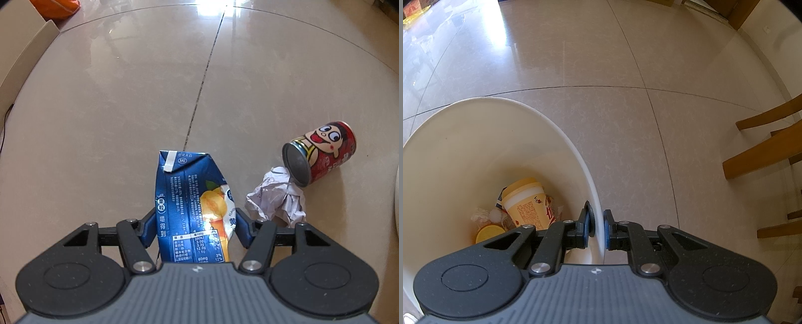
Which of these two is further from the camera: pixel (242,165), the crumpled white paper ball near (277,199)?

pixel (242,165)

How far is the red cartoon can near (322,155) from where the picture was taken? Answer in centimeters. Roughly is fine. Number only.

14

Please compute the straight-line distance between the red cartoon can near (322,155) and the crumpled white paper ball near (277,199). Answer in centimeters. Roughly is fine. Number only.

6

